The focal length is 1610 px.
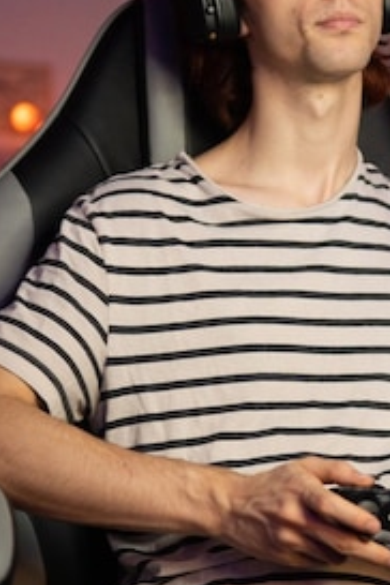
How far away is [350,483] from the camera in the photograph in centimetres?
127

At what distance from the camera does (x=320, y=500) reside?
1243 mm

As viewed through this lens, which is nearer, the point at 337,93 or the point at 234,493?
the point at 234,493

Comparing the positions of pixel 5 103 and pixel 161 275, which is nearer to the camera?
pixel 161 275

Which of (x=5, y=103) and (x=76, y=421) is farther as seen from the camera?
(x=5, y=103)

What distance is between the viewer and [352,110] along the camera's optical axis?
1.67 metres

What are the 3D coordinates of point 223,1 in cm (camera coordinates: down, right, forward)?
(-29, 3, 162)

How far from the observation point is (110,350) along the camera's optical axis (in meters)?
1.48

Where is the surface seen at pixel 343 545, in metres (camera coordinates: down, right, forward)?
(0.20, 0.12, 1.27)

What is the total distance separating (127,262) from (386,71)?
0.44 metres

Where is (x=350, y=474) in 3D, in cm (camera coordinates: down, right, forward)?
(14, 12, 127)

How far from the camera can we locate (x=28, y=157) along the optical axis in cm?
160

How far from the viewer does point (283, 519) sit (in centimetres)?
126

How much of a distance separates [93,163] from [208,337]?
253mm

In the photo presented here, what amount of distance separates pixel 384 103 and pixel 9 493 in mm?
684

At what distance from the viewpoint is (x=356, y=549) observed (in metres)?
1.28

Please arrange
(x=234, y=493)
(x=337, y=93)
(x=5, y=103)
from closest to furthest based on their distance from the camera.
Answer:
(x=234, y=493)
(x=337, y=93)
(x=5, y=103)

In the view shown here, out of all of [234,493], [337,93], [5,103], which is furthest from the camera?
[5,103]

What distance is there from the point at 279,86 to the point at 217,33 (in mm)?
89

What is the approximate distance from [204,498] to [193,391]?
0.15 meters

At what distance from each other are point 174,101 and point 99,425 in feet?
1.25

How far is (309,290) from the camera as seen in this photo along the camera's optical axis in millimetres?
1518

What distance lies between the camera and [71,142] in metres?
1.62
